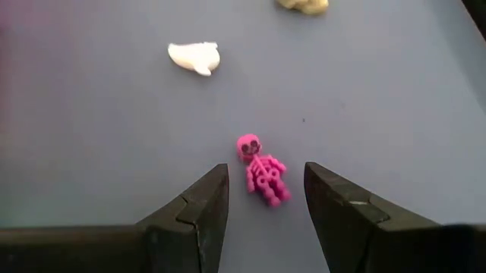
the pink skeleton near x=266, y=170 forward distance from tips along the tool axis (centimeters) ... 0.8
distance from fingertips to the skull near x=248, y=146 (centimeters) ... 1.7
